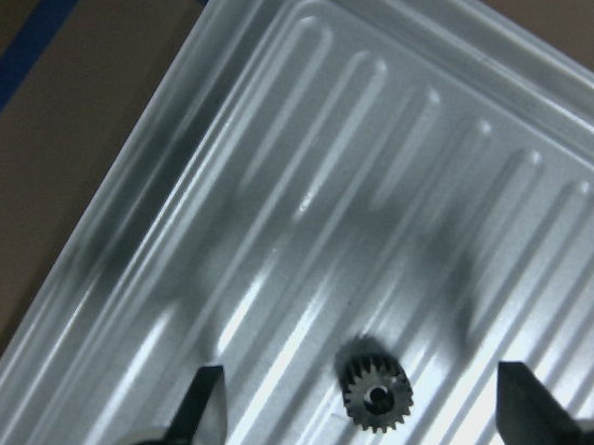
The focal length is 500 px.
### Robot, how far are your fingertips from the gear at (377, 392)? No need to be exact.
The fingertips are 1 cm from the gear at (377, 392).

